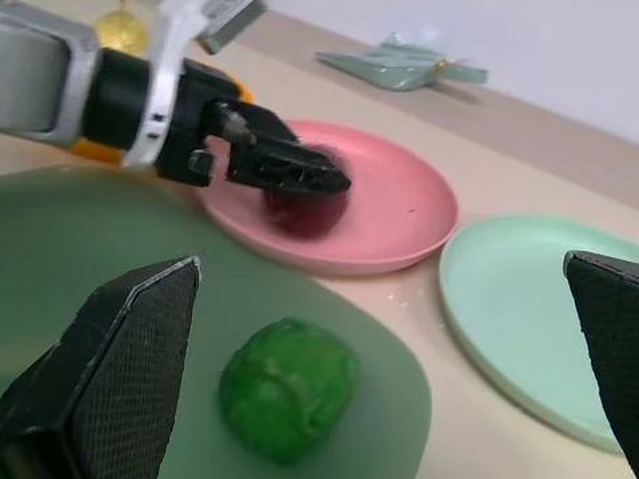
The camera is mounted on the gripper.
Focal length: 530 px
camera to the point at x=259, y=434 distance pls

19.2 cm or so.

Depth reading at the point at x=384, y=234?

Its depth is about 36.3 cm.

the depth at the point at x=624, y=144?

The camera is 60.8 cm from the point at x=624, y=144.

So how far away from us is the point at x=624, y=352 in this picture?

Around 8.0 cm.

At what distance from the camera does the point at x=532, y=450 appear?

Depth: 24.4 cm.

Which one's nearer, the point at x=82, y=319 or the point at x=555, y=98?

The point at x=82, y=319, I think.

